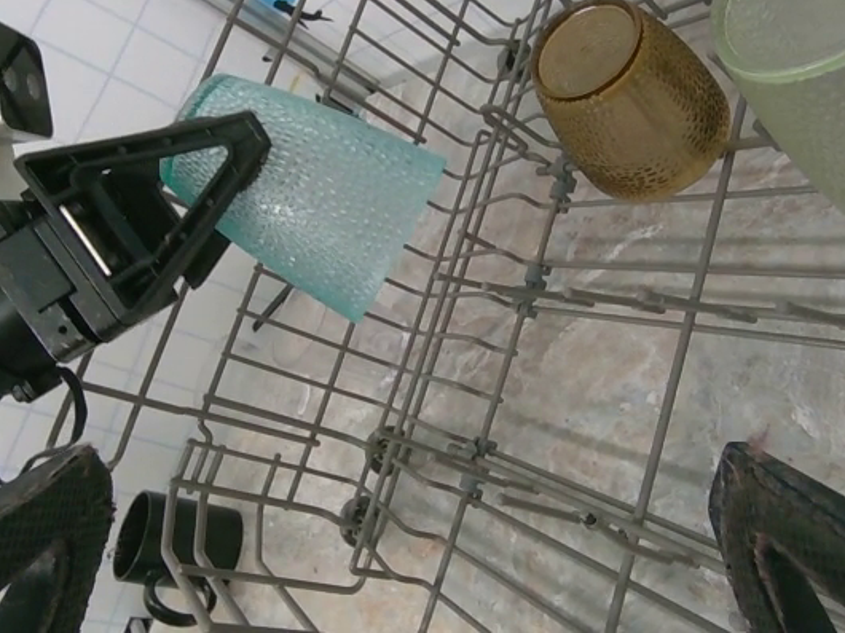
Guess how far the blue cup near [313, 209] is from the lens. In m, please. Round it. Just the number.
0.23
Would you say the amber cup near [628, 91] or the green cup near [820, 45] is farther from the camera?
amber cup
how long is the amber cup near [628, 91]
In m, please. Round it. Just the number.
0.10
